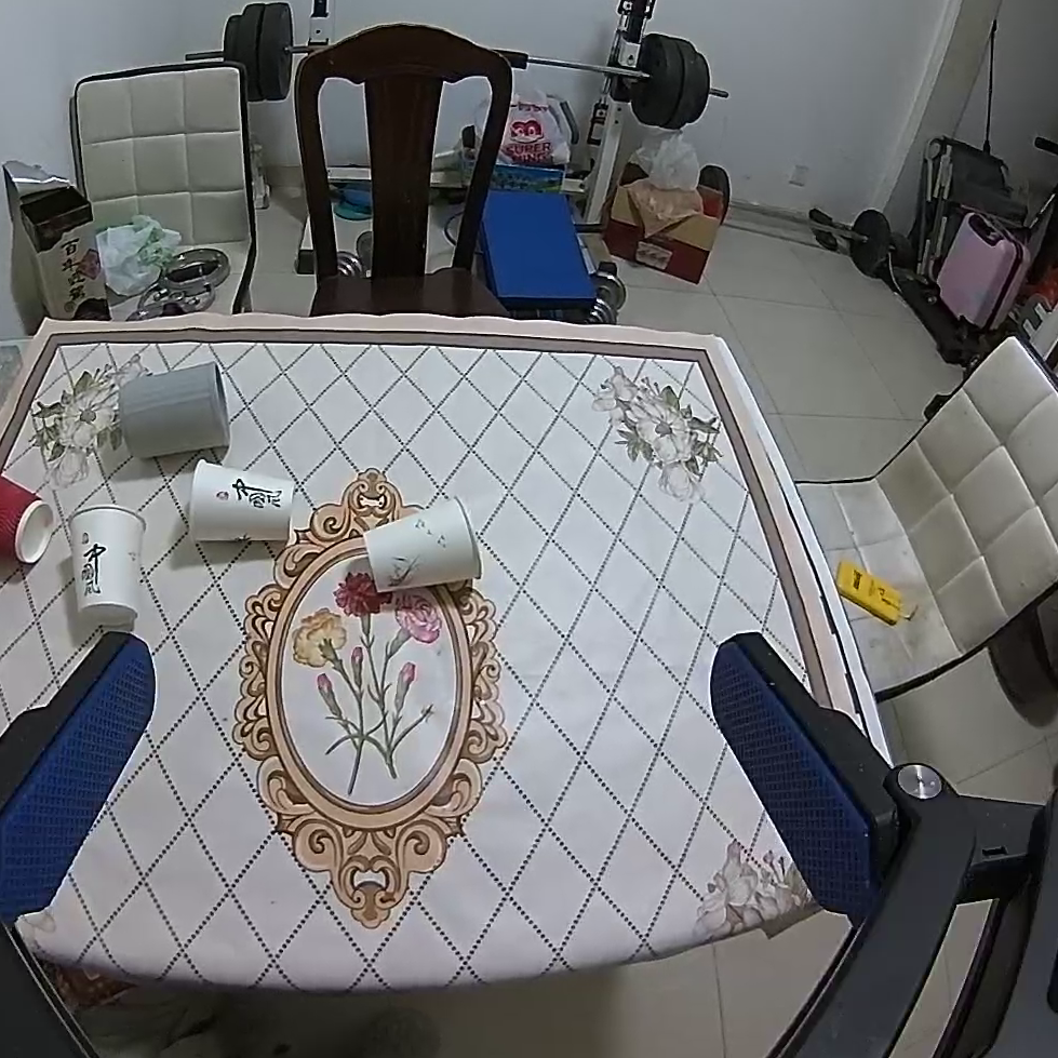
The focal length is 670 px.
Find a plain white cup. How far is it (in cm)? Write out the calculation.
Location: (419, 543)
Edge pixels: (369, 569), (473, 534)
Size in the image = sqrt((473 - 369)^2 + (569 - 534)^2) = 110 px
Physical size ≈ 9.1 cm
Depth = focal length * physical size / size in the image = 670 * 9.1 / 110 = 55.4 cm
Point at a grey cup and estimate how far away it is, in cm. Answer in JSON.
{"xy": [174, 411], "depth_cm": 61.1}
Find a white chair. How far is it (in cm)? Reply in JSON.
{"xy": [979, 503], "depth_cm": 86.0}
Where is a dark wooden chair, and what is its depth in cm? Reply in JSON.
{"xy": [401, 168], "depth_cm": 127.9}
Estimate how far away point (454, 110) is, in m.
2.158
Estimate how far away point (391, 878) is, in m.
0.420
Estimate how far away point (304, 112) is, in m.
1.160
